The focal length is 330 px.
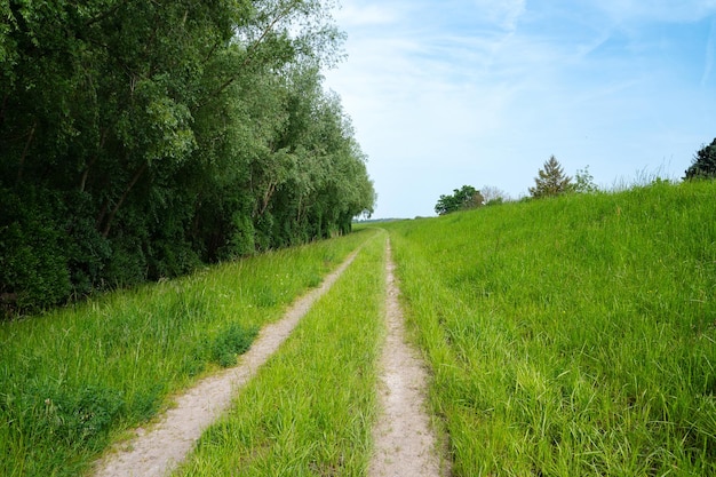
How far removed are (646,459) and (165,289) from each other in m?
7.99

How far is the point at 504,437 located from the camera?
2.35 meters

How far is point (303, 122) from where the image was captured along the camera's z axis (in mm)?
19859

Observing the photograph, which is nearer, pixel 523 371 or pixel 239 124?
pixel 523 371

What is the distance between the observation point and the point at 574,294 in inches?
173

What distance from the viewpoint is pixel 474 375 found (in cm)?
318

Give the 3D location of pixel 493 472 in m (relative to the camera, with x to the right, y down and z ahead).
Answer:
(0.90, 1.56, 2.17)

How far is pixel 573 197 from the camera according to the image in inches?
385

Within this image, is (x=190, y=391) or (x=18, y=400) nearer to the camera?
(x=18, y=400)

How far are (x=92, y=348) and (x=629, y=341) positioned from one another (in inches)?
238

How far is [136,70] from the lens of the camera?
7.47 metres

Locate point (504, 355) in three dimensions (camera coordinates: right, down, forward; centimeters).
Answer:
(159, 126, 352)

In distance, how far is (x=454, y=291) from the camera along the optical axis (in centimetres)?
662

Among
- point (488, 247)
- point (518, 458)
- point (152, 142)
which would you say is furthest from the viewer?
point (488, 247)

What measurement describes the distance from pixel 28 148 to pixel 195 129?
3802mm

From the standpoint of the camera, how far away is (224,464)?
2244 mm

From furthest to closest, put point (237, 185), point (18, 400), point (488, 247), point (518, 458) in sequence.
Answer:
point (237, 185), point (488, 247), point (18, 400), point (518, 458)

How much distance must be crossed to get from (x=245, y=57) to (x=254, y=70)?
0.53 meters

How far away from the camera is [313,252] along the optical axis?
15.2m

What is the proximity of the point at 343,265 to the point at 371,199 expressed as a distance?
41.5 meters

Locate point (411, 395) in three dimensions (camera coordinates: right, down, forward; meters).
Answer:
(0.53, 1.56, 3.24)

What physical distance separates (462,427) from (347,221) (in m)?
51.2
